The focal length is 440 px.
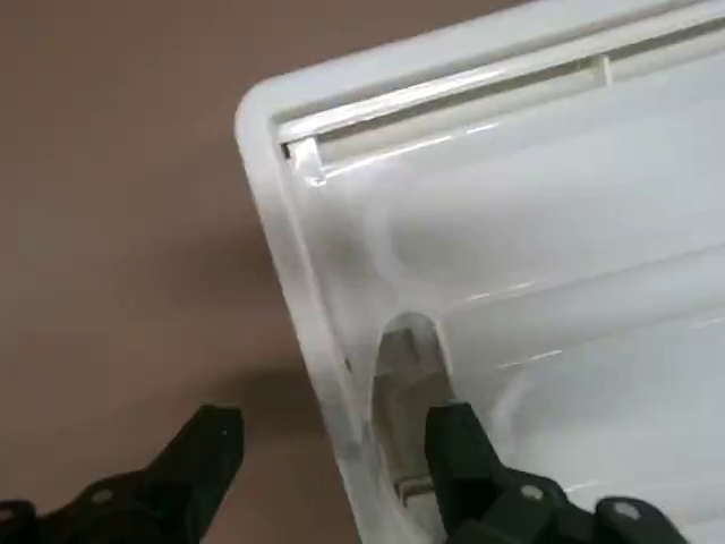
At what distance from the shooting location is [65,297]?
0.19 metres

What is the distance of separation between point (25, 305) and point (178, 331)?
0.224 ft

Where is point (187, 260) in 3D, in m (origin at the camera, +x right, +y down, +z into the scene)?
(-0.076, -0.007, 0.186)

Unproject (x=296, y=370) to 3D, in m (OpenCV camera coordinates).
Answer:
(-0.031, 0.041, 0.192)

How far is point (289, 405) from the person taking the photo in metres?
0.20

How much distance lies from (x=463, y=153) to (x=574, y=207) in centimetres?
4.3

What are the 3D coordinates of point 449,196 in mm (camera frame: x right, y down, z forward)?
(29, -28, 154)

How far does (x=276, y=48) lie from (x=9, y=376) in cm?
18.6

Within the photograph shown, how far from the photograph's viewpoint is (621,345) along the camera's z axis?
0.16 metres

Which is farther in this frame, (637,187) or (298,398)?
(298,398)

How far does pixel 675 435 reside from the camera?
0.16m

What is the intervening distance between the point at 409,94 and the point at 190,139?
0.306 ft

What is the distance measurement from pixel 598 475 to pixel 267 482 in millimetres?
140

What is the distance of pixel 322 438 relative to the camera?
0.20 m

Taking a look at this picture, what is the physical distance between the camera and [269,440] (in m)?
0.20

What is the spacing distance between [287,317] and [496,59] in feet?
0.41

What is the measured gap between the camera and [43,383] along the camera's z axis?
0.20 metres

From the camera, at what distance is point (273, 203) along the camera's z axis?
13.9 cm

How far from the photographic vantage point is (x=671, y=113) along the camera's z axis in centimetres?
14.5

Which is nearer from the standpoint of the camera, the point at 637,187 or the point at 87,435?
the point at 637,187
